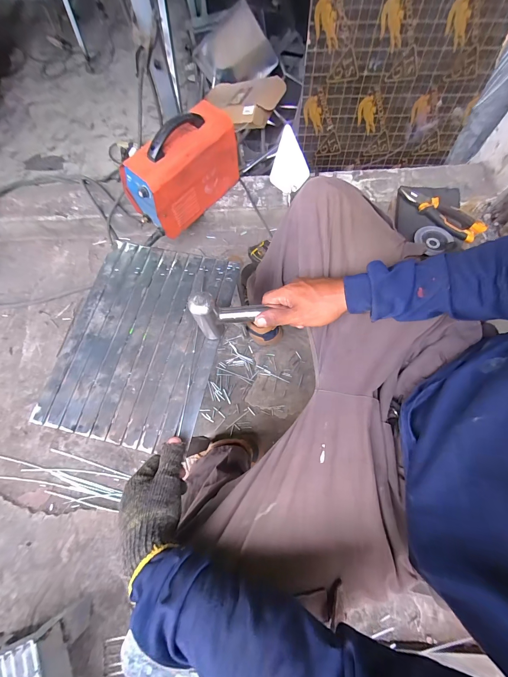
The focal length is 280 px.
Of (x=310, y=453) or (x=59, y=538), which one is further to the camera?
(x=59, y=538)

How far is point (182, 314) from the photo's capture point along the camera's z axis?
48.3cm

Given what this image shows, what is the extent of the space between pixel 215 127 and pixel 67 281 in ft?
2.27

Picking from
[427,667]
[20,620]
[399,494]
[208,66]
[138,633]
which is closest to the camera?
[427,667]

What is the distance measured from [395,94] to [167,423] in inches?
43.86

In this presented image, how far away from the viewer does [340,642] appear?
0.21m

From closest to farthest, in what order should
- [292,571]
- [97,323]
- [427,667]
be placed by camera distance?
[427,667] → [292,571] → [97,323]

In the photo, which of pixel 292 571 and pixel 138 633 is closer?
pixel 138 633

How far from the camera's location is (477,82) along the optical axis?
0.82 meters

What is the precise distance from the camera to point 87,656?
25.64 inches

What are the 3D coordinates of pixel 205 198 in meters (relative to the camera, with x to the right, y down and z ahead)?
(-0.157, -0.449, 0.890)

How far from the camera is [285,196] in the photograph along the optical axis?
931 mm

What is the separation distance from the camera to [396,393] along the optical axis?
395 millimetres

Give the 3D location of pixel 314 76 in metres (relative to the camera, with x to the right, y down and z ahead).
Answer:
(0.177, -0.763, 0.807)

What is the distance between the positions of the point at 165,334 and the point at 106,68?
227.1cm

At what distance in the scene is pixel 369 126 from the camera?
923 mm

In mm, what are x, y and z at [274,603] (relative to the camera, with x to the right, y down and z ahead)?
(18, 227, 237)

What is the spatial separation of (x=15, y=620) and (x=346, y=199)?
1.18 meters

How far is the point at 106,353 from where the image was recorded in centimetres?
46.2

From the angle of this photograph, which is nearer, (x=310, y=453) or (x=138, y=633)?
(x=138, y=633)

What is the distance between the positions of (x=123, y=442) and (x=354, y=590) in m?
0.35

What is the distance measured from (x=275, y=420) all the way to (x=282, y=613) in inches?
22.54

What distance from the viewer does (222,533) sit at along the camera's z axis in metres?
0.32
